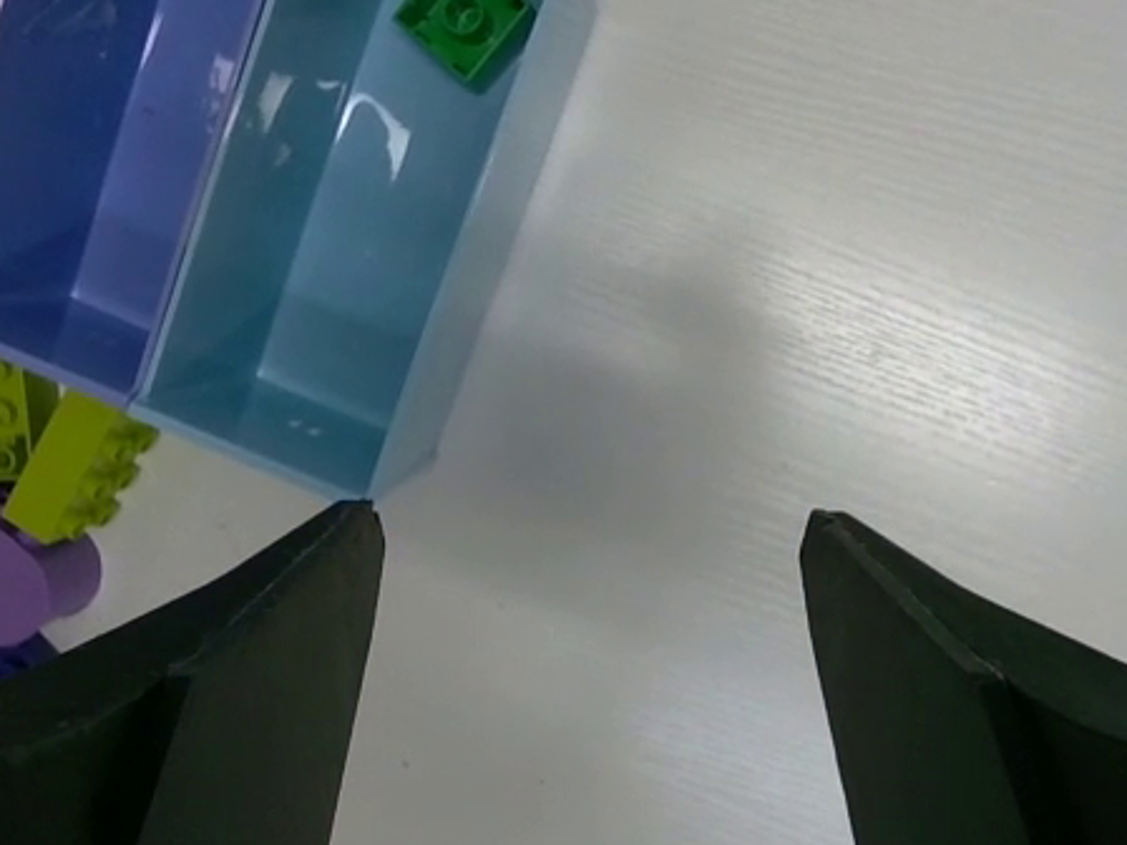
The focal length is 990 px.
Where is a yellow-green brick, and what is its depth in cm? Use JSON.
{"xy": [84, 463], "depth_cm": 32.9}
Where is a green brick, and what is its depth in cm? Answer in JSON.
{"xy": [464, 11], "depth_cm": 31.8}
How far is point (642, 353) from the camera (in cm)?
33.6
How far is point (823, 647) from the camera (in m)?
0.139
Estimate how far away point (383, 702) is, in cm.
35.8
